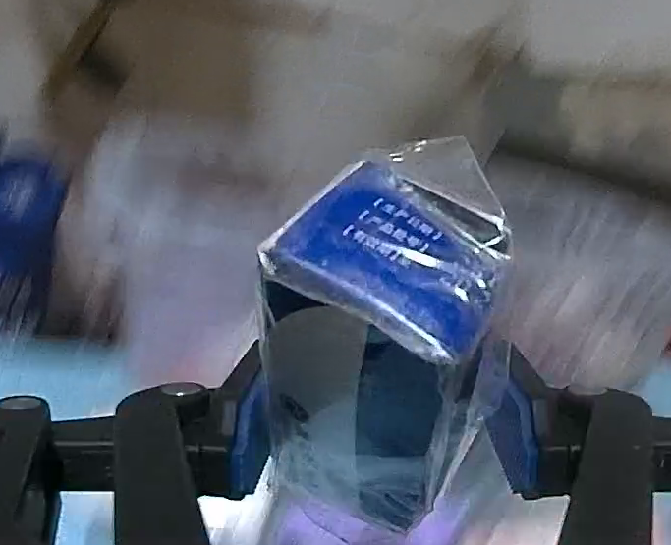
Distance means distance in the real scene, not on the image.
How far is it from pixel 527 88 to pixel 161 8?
765mm

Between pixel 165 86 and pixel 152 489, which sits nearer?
pixel 152 489

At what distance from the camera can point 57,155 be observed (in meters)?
0.917

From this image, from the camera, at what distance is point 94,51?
87.2cm

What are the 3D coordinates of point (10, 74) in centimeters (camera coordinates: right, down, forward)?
(-41.7, -24.1, 84.4)

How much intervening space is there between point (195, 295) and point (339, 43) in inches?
38.42

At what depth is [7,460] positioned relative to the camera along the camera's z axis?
8.4cm

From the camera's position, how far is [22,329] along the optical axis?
0.811m

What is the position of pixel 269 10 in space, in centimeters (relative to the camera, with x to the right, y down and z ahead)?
(-10.2, -39.1, 105.0)

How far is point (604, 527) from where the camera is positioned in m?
0.070

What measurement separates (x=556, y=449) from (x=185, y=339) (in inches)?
6.98

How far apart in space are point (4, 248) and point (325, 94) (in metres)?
0.600

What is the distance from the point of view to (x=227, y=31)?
1020 millimetres

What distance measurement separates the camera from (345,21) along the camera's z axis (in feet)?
3.740

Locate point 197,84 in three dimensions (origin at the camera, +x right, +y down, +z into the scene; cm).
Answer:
(-20.0, -26.6, 102.0)

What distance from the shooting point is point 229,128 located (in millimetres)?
1077

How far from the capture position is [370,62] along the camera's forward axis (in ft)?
3.930

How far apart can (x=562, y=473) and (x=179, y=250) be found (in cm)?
16.5
